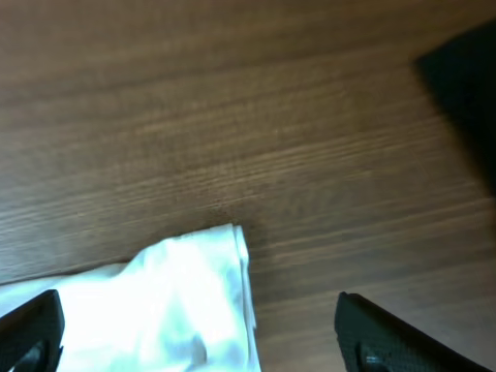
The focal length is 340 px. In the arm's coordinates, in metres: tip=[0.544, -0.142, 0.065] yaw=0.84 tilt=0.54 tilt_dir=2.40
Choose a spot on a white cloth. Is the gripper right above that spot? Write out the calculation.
White cloth: pixel (160, 316)
Going straight down, the gripper lands at: (206, 273)
Error right in the picture ≈ -0.022 m
Error up in the picture ≈ -0.021 m
Picture right, in the arm's axes = (cos(yaw), sin(yaw)) = (cos(0.84), sin(0.84)) = (0.667, 0.745)
Picture up, in the arm's axes = (-sin(yaw), cos(yaw)) = (-0.745, 0.667)
Move = error right · picture right + error up · picture up = -0.022 · (0.667, 0.745) + (-0.021) · (-0.745, 0.667) = (0.001, -0.030) m
Target = tip + move = (0.544, -0.142) + (0.001, -0.030) = (0.545, -0.172) m
Length of the move = √(0.001² + (-0.030)²) = 0.030 m
Lined up (within 0.02 m)? 0.030 ≥ 0.02, so no
